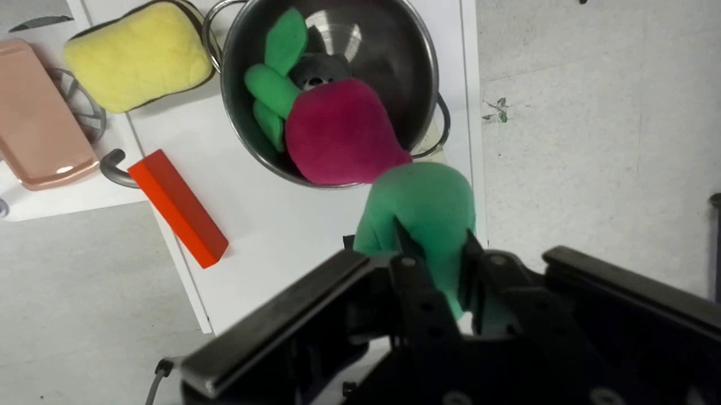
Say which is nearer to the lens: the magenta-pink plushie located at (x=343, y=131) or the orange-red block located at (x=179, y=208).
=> The magenta-pink plushie.
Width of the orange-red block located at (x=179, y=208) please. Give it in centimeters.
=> 2.8 cm.
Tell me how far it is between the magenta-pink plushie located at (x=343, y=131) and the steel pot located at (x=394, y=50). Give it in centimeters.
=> 7.0 cm.
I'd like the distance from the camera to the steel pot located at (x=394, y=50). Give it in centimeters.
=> 25.0 cm.
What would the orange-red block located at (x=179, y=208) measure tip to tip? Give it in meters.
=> 0.089 m.
